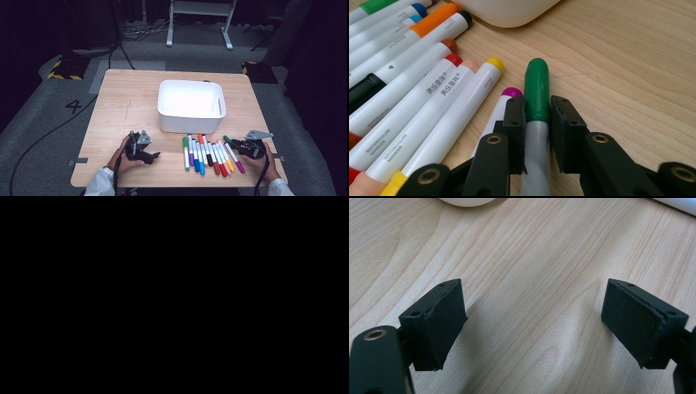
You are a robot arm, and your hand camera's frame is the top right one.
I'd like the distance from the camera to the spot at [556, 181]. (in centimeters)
roughly 9.7 cm
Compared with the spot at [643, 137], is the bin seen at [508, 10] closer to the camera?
no
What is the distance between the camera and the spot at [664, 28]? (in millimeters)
roughly 153 mm
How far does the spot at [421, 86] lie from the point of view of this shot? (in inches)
roughly 4.6 in
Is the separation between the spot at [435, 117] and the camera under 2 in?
no
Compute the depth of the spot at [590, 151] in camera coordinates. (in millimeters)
roughly 62 mm
